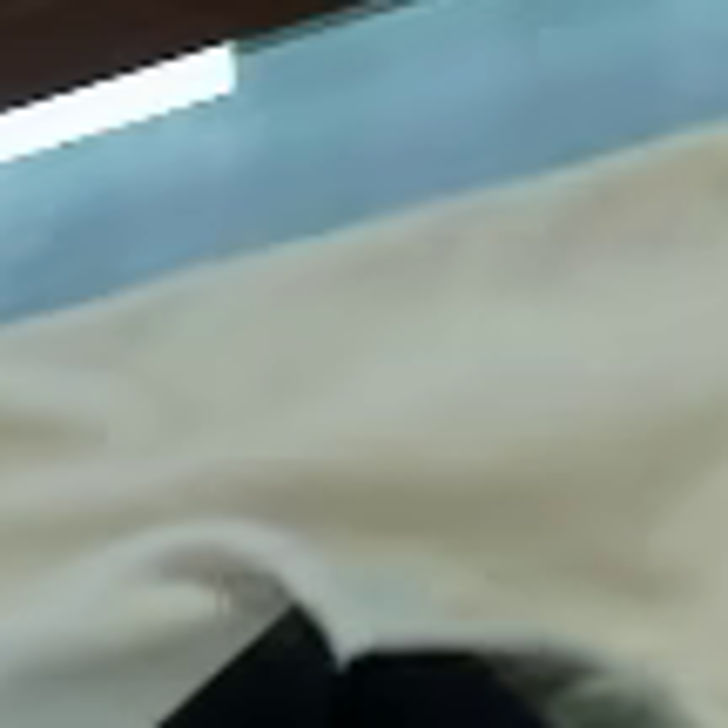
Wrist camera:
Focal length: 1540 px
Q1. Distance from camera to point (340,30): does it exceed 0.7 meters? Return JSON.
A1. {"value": false}

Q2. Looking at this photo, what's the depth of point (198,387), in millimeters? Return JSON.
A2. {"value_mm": 376}

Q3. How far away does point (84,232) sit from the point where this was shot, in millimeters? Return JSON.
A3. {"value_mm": 421}

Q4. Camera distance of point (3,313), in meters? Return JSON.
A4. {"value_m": 0.428}

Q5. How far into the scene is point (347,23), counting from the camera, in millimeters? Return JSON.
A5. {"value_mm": 396}

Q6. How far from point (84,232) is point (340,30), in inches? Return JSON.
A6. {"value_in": 3.5}

